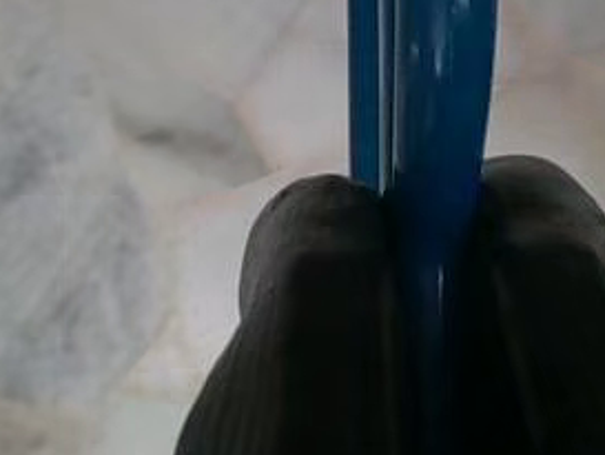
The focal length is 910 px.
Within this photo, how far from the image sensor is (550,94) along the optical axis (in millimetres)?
593

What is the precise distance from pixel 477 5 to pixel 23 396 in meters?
0.726

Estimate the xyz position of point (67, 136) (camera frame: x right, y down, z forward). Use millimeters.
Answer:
(-177, -69, 685)

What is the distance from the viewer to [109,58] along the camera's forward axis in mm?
664

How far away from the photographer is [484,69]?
0.241 ft

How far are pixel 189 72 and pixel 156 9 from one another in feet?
0.166

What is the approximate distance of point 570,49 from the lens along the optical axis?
0.586 m

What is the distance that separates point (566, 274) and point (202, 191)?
612 mm

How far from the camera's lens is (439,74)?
0.072 meters

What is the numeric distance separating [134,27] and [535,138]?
0.980 ft

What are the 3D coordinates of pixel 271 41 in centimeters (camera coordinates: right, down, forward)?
(-2.2, -13.2, 63.0)

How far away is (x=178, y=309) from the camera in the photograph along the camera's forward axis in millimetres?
697

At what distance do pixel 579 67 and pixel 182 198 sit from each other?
301 mm

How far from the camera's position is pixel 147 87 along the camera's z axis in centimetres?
66.4

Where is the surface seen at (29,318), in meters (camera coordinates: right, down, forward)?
(-0.213, 0.070, 0.725)

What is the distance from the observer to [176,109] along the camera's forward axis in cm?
66.3

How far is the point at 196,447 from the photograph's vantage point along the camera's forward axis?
6.6 centimetres
